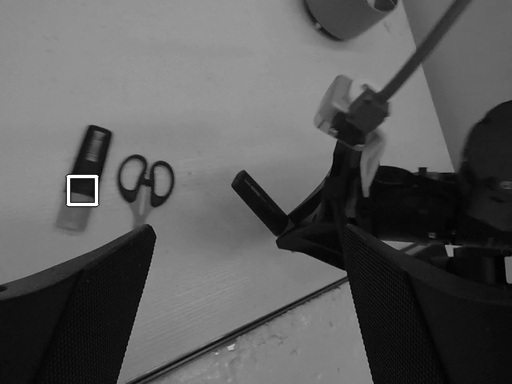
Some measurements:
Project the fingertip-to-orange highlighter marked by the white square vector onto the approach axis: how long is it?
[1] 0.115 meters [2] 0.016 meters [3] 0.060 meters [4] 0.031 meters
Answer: 1
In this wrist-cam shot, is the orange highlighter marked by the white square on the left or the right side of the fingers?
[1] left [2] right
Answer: 1
